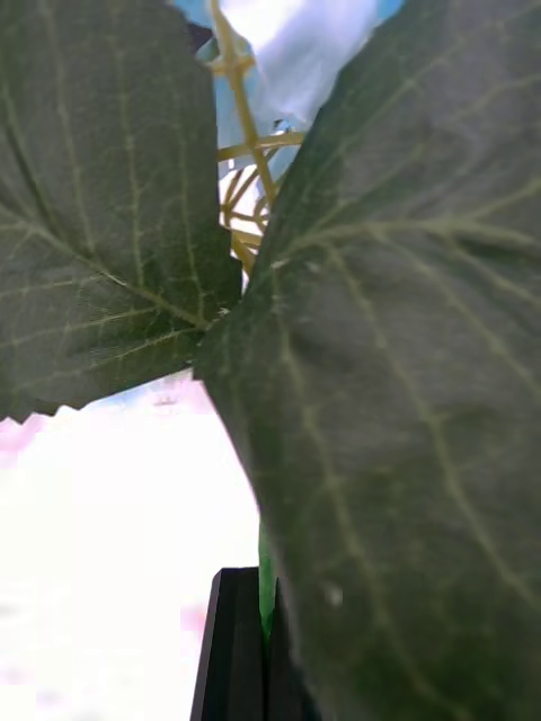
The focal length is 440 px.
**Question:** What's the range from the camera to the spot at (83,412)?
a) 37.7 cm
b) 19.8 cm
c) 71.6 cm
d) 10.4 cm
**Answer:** a

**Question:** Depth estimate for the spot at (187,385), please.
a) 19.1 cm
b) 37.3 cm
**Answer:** b

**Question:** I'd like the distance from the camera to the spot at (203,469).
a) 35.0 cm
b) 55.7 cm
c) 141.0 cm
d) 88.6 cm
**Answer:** a

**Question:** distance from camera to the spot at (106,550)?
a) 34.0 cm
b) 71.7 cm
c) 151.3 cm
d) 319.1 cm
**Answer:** a

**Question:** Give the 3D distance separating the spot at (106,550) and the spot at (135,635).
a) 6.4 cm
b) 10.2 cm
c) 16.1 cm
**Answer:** a

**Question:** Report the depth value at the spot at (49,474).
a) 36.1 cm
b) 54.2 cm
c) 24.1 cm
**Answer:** a

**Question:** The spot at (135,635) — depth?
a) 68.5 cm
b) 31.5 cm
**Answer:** b

